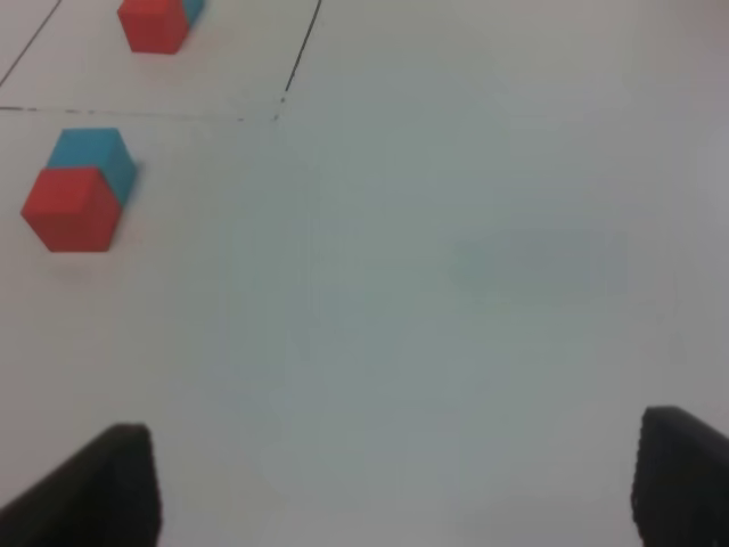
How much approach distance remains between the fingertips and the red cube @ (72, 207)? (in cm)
33.0 centimeters

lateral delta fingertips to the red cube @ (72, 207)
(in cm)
left: 17.8 centimeters

